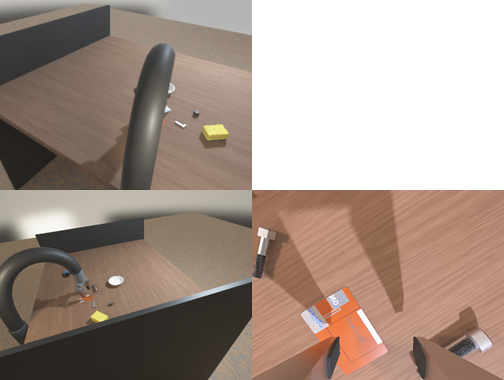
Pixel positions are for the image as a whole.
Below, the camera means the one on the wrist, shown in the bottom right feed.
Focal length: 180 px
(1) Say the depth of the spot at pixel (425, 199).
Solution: about 16.4 centimetres
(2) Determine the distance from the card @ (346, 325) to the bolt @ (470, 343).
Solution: about 13.1 centimetres
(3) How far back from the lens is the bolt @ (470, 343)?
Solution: about 18.4 centimetres
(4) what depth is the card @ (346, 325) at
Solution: about 18.2 centimetres
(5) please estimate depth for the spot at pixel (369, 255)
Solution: about 17.0 centimetres
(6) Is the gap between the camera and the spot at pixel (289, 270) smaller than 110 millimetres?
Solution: no
